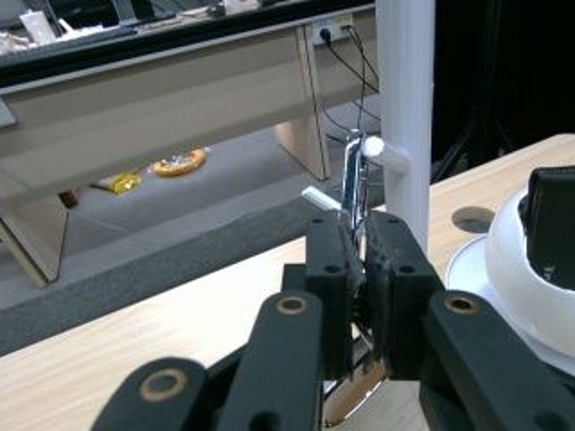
Estimate how far from the lens the white stand post is. (Unit: feet) Leave out the unit.
Answer: 0.5
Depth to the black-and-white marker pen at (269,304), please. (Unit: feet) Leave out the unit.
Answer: black-and-white marker pen not visible
Estimate the distance between the camera and the peg at (383,153). (Unit: feet) Leave out the unit.
Answer: 0.5
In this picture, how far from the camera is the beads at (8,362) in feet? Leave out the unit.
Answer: not in the image
How far away does the white round dish at (550,311) sit from the point where this was shot in feet? Leave out the unit.
Answer: 0.7
